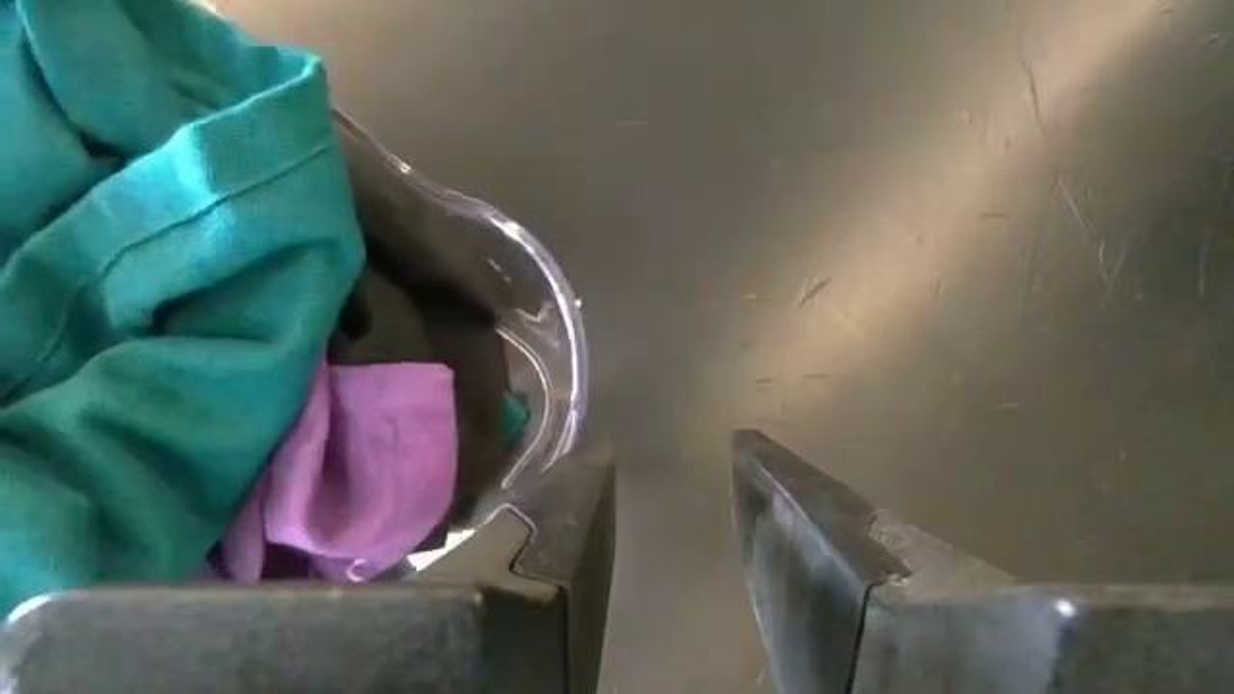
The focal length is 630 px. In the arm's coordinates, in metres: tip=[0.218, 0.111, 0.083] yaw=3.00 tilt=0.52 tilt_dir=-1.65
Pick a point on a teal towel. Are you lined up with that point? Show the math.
Teal towel: pixel (157, 253)
Spot straight below the gripper: (664, 460)
Offset right in the picture ≈ -0.093 m
Offset up in the picture ≈ 0.036 m
Picture right, in the arm's axes = (cos(yaw), sin(yaw)) = (cos(3.00), sin(3.00)) = (-0.990, 0.141)
Picture up, in the arm's axes = (-sin(yaw), cos(yaw)) = (-0.141, -0.990)
Move = offset right × picture right + offset up × picture up = -0.093 × (-0.990, 0.141) + 0.036 × (-0.141, -0.990) = (0.087, -0.049) m
New position = tip + move = (0.218, 0.111) + (0.087, -0.049) = (0.305, 0.062) m
Length of the move = √(0.087² + (-0.049)²) = 0.100 m
Lined up (within 0.02 m)? 0.100 ≥ 0.02, so no
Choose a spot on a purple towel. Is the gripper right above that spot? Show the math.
Purple towel: pixel (369, 463)
Spot straight below the gripper: (664, 460)
Offset right in the picture ≈ -0.065 m
Offset up in the picture ≈ -0.001 m
Picture right, in the arm's axes = (cos(yaw), sin(yaw)) = (cos(3.00), sin(3.00)) = (-0.990, 0.141)
Picture up, in the arm's axes = (-sin(yaw), cos(yaw)) = (-0.141, -0.990)
Move = offset right × picture right + offset up × picture up = -0.065 × (-0.990, 0.141) + (-0.001) × (-0.141, -0.990) = (0.064, -0.008) m
New position = tip + move = (0.218, 0.111) + (0.064, -0.008) = (0.282, 0.103) m
Length of the move = √(0.064² + (-0.008)²) = 0.064 m
Lined up (within 0.02 m)? 0.064 ≥ 0.02, so no
